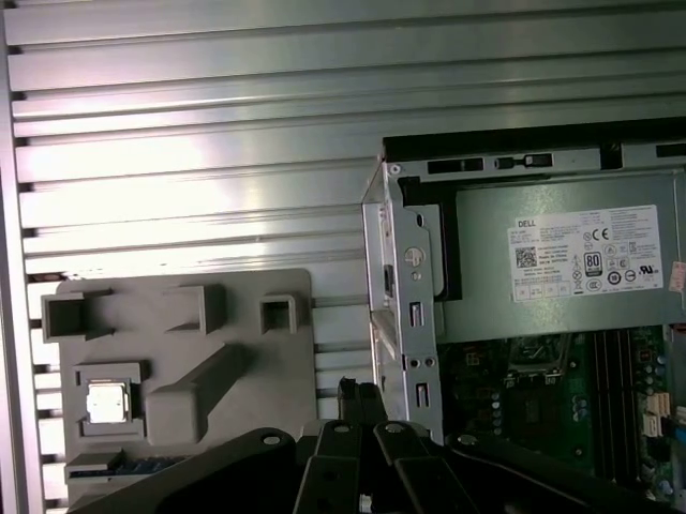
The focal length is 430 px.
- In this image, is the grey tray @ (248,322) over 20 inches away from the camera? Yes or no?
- No
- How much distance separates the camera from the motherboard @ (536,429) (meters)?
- Depth: 0.355 meters.
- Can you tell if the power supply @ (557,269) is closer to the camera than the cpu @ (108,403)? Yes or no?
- Yes
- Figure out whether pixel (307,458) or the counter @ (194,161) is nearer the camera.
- Pixel (307,458) is in front.
